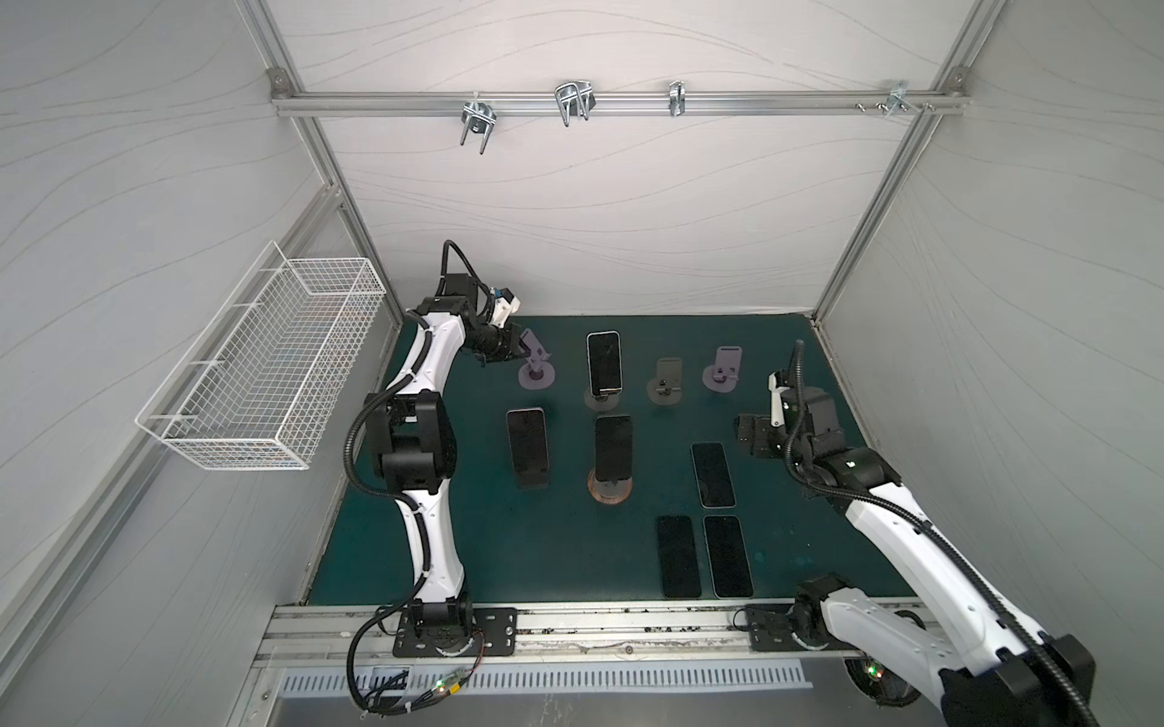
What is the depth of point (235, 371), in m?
0.664
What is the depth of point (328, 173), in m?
0.921
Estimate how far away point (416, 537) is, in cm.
60.2
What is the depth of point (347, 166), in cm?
93.8
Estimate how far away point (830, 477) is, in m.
0.553
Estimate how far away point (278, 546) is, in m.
0.784
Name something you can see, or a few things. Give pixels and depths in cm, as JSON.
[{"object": "phone from grey stand", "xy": [725, 543], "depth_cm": 84.2}, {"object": "white round phone stand", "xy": [604, 401], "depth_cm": 106.5}, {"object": "phone on white stand", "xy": [602, 348], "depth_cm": 98.0}, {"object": "white slotted cable duct", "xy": [301, 683], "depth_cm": 70.8}, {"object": "metal clamp on crossbar", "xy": [478, 116], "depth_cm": 81.0}, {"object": "small metal bracket", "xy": [678, 100], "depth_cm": 81.5}]
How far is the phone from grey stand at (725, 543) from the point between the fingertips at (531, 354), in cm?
53.8
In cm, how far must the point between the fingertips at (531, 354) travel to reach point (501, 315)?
11.2
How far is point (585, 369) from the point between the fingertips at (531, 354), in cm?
12.7
